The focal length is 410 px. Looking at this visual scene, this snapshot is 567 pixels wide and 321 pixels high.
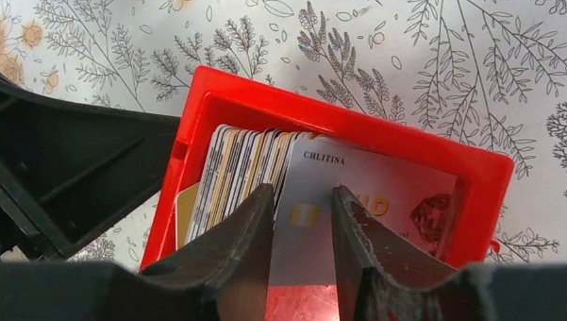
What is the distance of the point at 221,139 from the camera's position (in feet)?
0.518

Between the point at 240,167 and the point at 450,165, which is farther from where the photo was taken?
the point at 240,167

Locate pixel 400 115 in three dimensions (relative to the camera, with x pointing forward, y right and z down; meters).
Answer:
(0.204, 0.060, -0.023)

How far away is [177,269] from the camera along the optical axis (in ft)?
0.246

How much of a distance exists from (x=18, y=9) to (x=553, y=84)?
0.377 metres

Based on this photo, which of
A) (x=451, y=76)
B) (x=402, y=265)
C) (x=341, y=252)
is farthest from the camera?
(x=451, y=76)

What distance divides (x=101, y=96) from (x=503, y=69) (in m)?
0.254

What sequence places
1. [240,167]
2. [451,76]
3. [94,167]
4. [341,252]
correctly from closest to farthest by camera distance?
[341,252]
[240,167]
[94,167]
[451,76]

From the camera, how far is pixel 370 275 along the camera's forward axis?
0.071 meters

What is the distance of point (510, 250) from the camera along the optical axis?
0.184m

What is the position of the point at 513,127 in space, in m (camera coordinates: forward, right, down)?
(0.182, 0.107, -0.015)

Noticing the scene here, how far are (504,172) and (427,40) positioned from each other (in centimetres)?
10.0

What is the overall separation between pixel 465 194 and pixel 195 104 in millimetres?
106

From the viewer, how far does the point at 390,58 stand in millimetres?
206

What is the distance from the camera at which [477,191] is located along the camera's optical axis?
0.126 metres

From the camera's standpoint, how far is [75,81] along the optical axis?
0.989ft

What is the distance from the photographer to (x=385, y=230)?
0.098 m

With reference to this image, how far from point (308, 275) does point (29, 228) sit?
10.5 cm

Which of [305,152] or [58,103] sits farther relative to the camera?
[58,103]

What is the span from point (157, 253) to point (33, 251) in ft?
0.148

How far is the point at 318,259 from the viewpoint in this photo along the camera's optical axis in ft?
0.494

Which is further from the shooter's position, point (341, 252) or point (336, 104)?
point (336, 104)

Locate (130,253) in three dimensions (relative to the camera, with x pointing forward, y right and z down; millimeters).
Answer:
(278, -101, 61)
